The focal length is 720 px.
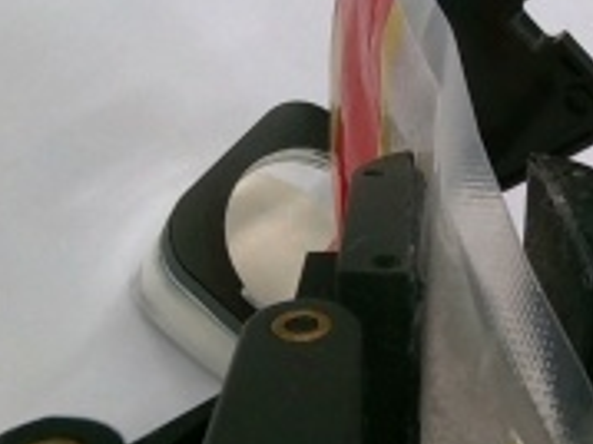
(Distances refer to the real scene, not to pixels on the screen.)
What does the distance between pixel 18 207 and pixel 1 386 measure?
6.4cm

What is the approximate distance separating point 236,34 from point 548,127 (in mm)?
178

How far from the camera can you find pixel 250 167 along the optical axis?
0.743 ft

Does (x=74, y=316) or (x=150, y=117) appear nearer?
(x=74, y=316)

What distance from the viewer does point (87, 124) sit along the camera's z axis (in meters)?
0.30

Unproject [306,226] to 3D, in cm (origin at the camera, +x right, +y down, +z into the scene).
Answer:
(0.5, 0.2, 31.5)

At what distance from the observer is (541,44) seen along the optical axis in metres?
0.18

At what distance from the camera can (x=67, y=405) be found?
0.27 meters

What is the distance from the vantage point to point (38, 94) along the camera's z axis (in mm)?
295

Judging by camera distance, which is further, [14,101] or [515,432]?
[14,101]

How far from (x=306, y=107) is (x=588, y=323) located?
0.17 meters

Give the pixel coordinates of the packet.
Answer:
(372, 41)

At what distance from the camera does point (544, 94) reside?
187mm

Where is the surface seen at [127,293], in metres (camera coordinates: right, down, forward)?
(-0.063, 0.027, 0.287)

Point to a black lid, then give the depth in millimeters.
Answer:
(511, 77), 189 millimeters

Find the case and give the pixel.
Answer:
[250, 220]

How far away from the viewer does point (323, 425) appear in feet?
0.20

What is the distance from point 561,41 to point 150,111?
0.18 metres

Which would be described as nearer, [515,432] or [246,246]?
[515,432]

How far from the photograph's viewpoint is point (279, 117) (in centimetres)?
23.3
